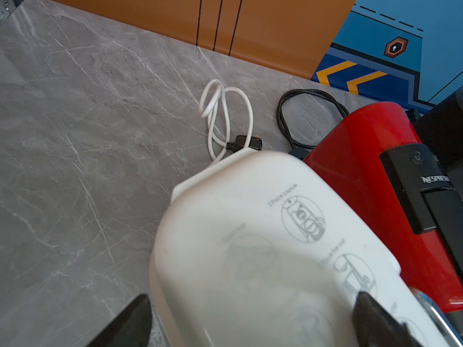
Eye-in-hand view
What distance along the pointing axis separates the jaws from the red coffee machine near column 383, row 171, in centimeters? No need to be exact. 14 cm
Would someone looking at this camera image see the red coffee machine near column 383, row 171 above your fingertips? yes
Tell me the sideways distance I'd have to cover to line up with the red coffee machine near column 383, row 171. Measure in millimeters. right 121 mm
